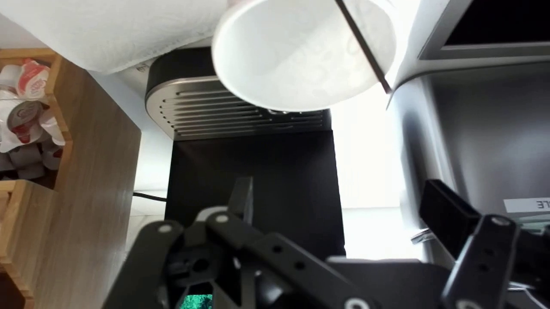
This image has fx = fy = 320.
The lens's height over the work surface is 8.2 inches.
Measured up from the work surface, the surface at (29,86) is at 1.0 inches.
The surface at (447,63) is 0.0 inches above the work surface.
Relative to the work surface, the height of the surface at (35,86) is 1.0 inches.
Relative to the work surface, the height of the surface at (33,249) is 6.6 inches.
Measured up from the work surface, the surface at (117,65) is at 0.0 inches.
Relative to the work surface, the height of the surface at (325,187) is 4.1 inches.
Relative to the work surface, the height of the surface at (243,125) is 1.3 inches.
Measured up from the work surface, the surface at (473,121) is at 2.4 inches.
